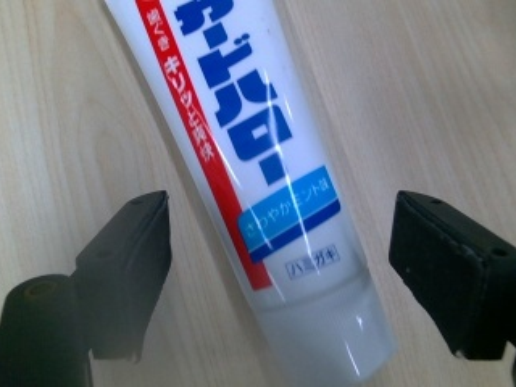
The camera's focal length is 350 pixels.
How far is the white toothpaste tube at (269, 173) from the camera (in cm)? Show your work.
Actual size ≈ 3.9 cm
Endpoints: (205, 204), (322, 149)
Apparent size = sqrt((322 - 205)^2 + (204 - 149)^2) = 129 px
Depth = focal length * actual size / apparent size = 350 * 3.9 / 129 = 10.6 cm
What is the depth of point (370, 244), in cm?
13.9
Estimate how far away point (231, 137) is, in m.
0.104
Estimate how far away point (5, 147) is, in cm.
13.1
